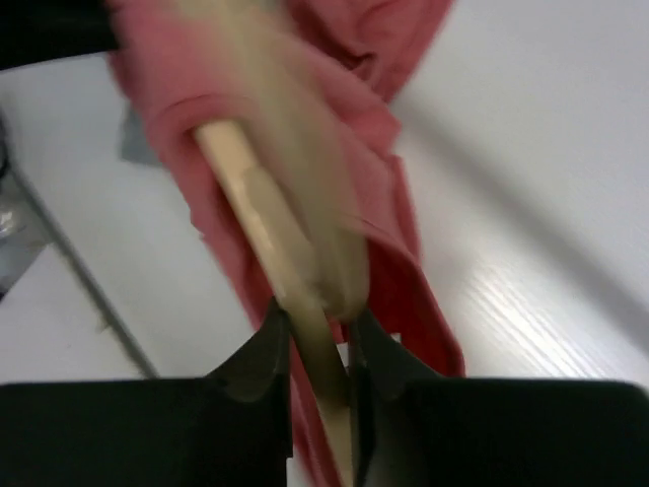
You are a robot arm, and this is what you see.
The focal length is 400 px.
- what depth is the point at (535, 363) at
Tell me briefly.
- Estimated at 313 millimetres.
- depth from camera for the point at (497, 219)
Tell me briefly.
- Maybe 327 millimetres.
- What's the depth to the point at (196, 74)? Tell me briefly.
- Approximately 124 millimetres.
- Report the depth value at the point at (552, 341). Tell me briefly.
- 310 millimetres.
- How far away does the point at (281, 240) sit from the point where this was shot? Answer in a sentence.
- It's about 125 millimetres away.
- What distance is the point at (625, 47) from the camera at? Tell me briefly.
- Depth: 308 millimetres.
